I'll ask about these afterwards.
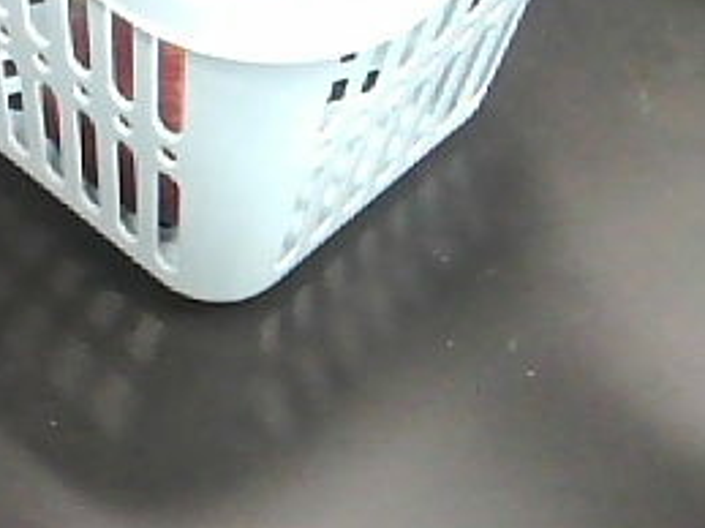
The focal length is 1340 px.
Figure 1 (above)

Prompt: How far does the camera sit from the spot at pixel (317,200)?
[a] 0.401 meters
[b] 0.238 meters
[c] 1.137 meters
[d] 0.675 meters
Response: a

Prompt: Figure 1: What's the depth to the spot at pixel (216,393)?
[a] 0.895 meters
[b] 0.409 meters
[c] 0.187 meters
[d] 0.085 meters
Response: b

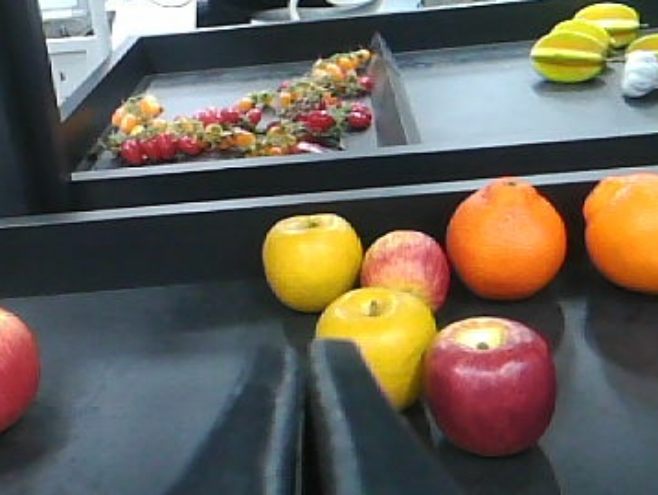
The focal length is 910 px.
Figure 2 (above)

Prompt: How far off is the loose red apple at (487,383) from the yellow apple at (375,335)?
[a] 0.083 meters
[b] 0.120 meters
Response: a

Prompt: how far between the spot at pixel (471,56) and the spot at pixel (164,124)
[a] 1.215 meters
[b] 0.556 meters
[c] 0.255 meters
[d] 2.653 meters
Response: b

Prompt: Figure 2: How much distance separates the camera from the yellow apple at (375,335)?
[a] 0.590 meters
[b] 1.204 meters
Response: a

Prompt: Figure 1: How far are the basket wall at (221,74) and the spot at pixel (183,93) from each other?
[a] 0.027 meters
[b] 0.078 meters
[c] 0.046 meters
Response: a

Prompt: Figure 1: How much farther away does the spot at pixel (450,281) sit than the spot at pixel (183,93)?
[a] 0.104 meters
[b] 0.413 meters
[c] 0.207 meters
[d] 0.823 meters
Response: a

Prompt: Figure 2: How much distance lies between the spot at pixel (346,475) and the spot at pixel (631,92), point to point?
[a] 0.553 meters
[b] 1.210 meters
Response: b

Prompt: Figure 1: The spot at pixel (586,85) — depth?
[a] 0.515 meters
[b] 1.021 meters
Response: a

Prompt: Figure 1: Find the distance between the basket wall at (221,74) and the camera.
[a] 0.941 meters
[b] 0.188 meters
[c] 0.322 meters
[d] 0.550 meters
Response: c

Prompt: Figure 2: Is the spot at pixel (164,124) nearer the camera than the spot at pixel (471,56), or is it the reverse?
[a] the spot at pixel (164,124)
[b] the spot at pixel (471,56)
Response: a

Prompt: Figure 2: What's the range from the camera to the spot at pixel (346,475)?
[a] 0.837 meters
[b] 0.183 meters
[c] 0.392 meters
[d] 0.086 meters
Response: d

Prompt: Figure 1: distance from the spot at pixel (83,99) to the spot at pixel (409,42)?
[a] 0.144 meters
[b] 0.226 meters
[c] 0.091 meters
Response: c

